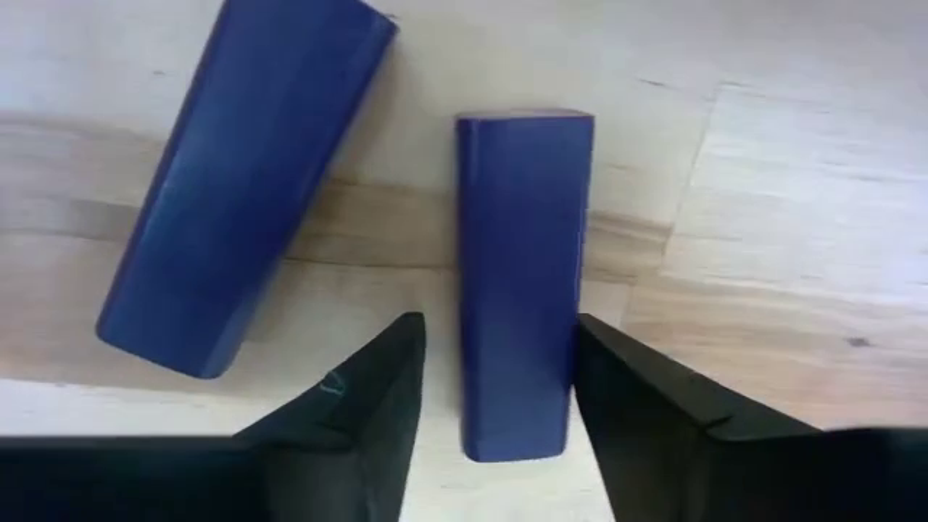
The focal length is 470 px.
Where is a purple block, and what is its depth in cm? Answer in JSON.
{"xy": [527, 147], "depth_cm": 8.2}
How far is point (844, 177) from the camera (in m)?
0.107
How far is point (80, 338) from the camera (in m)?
0.101
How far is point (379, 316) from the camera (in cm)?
10.7
